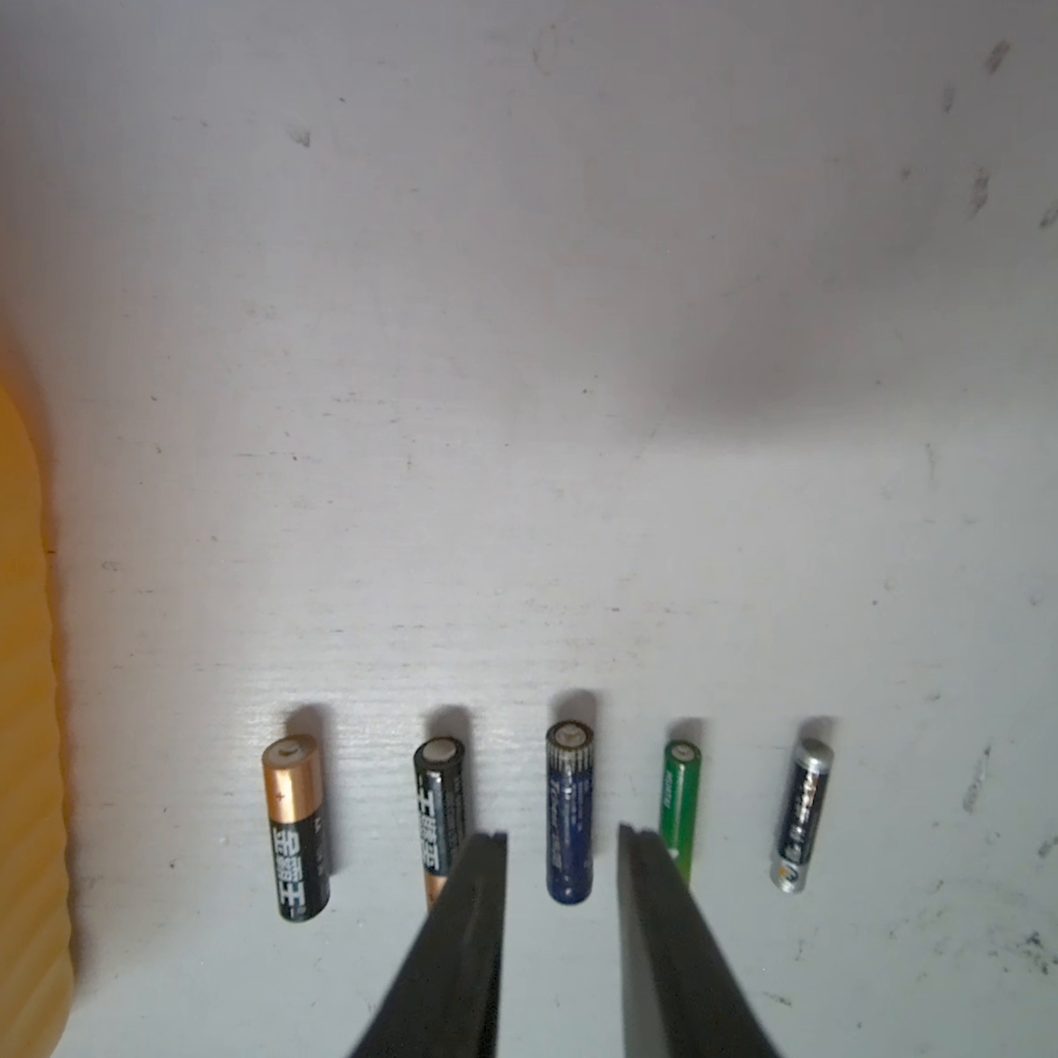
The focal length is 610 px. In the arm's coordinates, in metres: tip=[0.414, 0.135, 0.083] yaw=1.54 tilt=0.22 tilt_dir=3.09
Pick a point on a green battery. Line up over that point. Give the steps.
Green battery: at (678, 756)
Going straight down, the gripper lands at: (555, 650)
Gap right in the picture ≈ 0.034 m
Gap up in the picture ≈ -0.026 m
Picture right, in the arm's axes = (cos(yaw), sin(yaw)) = (cos(1.54), sin(1.54)) = (0.031, 1.000)
Picture up, in the arm's axes = (-sin(yaw), cos(yaw)) = (-1.000, 0.031)
Move = gap right × picture right + gap up × picture up = 0.034 × (0.031, 1.000) + (-0.026) × (-1.000, 0.031) = (0.027, 0.033) m
Target = tip + move = (0.414, 0.135) + (0.027, 0.033) = (0.441, 0.168) m
Distance to move = √(0.027² + 0.033²) = 0.043 m
Lined up to begin with (within 0.02 m)? 0.043 ≥ 0.02, so no
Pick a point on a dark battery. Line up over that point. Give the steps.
Dark battery: at (810, 760)
Going straight down, the gripper lands at: (555, 650)
Gap right in the picture ≈ 0.070 m
Gap up in the picture ≈ -0.028 m
Picture right, in the arm's axes = (cos(yaw), sin(yaw)) = (cos(1.54), sin(1.54)) = (0.031, 1.000)
Picture up, in the arm's axes = (-sin(yaw), cos(yaw)) = (-1.000, 0.031)
Move = gap right × picture right + gap up × picture up = 0.070 × (0.031, 1.000) + (-0.028) × (-1.000, 0.031) = (0.030, 0.069) m
Target = tip + move = (0.414, 0.135) + (0.030, 0.069) = (0.444, 0.204) m
Distance to move = √(0.030² + 0.069²) = 0.075 m
Lined up to begin with (within 0.02 m)? 0.075 ≥ 0.02, so no
